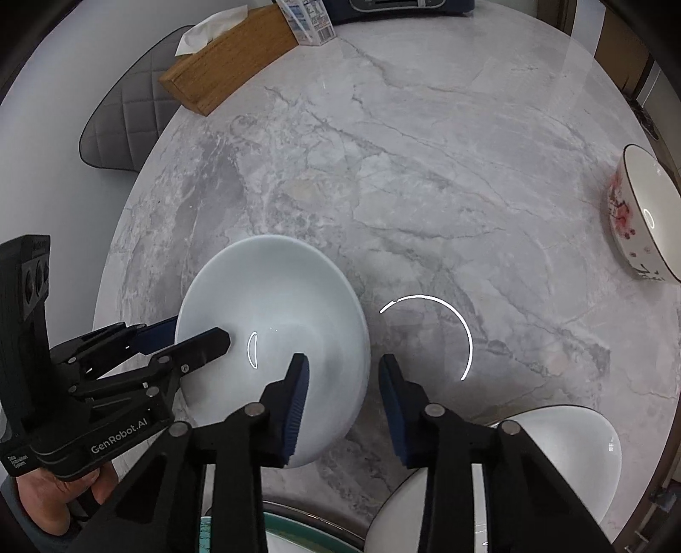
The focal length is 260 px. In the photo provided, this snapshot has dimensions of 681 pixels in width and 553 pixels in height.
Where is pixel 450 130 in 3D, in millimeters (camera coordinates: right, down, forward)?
(94, -143, 180)

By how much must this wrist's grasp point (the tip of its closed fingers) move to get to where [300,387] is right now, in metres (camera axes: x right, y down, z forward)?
(-0.018, 0.002, -0.026)

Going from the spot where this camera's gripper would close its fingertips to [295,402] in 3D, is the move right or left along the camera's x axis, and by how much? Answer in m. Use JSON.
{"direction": "left", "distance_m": 0.019}

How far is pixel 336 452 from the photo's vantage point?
159 mm

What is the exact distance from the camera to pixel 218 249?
21.7cm

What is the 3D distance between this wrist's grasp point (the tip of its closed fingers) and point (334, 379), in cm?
2.3

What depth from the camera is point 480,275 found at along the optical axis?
0.156 metres

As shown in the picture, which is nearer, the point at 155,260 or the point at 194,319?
the point at 194,319

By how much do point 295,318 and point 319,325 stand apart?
1.8 centimetres

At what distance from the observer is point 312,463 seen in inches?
6.36

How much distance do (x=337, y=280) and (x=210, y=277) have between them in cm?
8.0

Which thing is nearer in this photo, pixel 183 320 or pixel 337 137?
pixel 183 320

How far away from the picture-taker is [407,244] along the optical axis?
0.567ft

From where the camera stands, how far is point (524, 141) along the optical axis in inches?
6.31

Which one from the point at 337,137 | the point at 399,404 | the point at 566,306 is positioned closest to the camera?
the point at 399,404

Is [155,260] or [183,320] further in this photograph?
[155,260]

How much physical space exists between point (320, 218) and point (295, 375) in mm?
128

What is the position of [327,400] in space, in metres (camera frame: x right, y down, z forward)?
(-0.008, 0.062, 0.145)

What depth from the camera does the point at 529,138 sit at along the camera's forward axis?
0.159m

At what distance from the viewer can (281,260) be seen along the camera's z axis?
14.5 cm

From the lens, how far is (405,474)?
14.5 cm

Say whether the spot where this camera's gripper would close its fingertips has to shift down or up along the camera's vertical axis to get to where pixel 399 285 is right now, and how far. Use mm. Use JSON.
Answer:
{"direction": "up", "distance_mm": 43}

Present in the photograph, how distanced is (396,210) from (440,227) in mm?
34

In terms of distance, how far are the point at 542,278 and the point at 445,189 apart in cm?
9.7

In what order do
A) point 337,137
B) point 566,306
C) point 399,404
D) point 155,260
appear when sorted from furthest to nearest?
point 155,260 → point 337,137 → point 566,306 → point 399,404

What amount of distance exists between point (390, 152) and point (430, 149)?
0.111 feet

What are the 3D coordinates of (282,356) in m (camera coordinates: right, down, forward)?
(-0.039, 0.041, 0.167)
